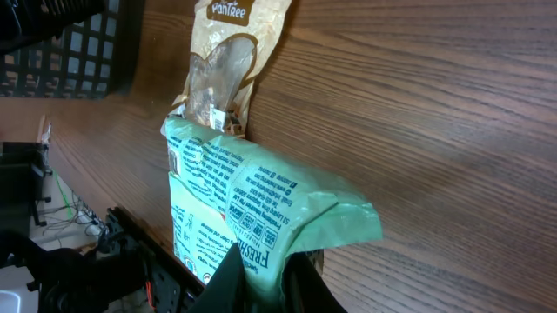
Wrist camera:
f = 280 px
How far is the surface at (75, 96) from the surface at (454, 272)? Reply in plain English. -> roughly 0.550 meters
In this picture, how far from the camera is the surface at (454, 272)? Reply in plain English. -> I'd say 0.226 meters.
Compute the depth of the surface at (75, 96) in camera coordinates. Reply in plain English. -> It's 0.448 meters away.
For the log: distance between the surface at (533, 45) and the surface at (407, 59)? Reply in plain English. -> The distance is about 0.082 meters.
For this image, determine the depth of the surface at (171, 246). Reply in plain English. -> Its depth is about 0.452 meters.
